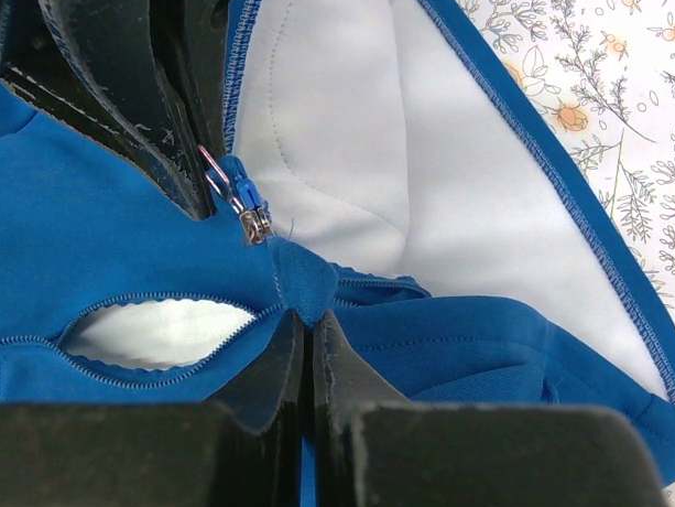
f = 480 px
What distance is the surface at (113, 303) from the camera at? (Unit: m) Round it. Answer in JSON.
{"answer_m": 0.27}
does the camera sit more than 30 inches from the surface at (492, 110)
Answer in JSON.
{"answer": false}
